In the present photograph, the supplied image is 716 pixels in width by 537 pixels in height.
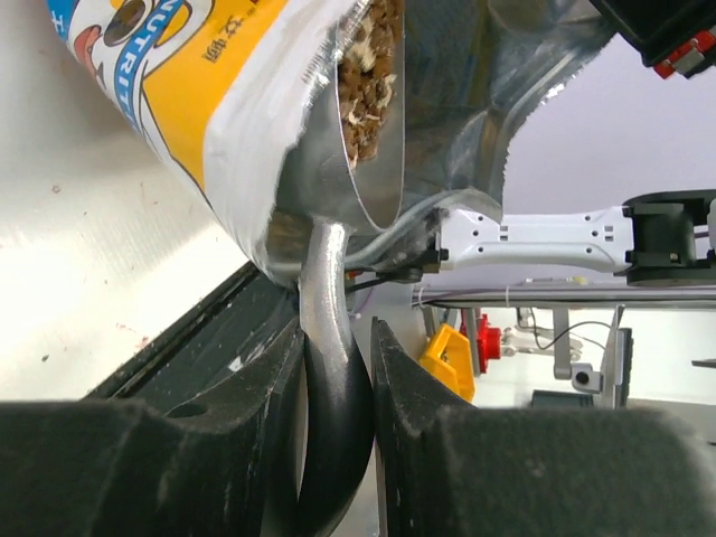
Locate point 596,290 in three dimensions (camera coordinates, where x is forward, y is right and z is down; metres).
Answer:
(0.752, 0.408, 0.028)

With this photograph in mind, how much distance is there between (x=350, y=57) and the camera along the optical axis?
0.511 feet

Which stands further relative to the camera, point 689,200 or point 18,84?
point 689,200

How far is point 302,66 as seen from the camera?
112 mm

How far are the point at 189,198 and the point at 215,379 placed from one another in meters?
0.152

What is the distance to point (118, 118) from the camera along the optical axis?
0.289 m

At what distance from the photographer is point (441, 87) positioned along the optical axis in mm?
218

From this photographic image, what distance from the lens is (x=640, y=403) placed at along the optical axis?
2.723 m

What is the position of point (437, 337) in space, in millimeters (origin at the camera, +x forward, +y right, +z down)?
(937, 165, 135)

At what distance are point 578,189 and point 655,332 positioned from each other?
278.1 centimetres

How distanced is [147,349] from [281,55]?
258mm

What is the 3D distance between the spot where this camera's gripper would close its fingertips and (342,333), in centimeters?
2.8

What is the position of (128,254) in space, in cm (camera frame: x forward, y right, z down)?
(29.6, -15.8, -1.3)

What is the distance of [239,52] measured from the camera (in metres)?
0.128

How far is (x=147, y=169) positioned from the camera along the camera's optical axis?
0.310m

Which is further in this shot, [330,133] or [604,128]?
[604,128]

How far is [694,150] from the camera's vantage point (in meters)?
0.631

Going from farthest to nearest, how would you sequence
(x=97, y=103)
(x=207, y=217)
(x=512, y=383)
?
1. (x=512, y=383)
2. (x=207, y=217)
3. (x=97, y=103)

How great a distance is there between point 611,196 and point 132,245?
2.343ft

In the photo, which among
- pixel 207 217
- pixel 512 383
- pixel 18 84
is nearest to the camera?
pixel 18 84

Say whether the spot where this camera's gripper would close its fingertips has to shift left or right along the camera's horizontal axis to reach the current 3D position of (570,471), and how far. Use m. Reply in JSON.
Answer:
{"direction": "right", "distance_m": 0.021}

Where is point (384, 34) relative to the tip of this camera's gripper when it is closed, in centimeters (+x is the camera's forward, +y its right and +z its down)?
(1.9, 1.5, -11.2)

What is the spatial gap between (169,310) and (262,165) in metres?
0.241

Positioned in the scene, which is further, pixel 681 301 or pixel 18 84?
pixel 681 301

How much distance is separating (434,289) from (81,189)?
27.84 inches

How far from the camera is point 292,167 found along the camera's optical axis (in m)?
0.124

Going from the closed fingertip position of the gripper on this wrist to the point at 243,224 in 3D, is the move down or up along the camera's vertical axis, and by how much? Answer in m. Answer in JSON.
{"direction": "up", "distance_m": 0.034}
